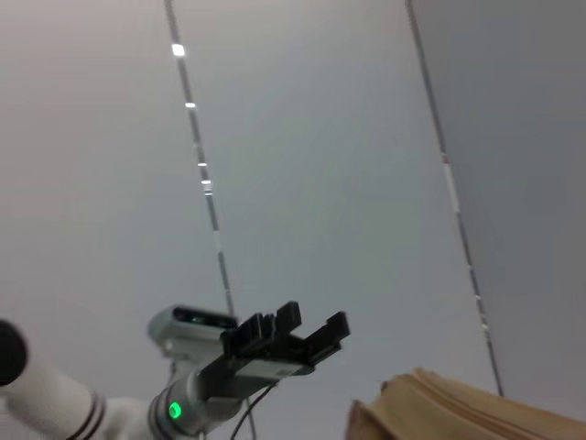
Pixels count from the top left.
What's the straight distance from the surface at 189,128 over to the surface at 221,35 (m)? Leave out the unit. 0.166
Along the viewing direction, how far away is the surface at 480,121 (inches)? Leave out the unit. 33.2
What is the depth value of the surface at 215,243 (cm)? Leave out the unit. 87.0
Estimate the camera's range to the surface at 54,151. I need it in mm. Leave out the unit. 842
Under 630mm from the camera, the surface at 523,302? no
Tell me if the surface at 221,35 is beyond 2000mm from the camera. no
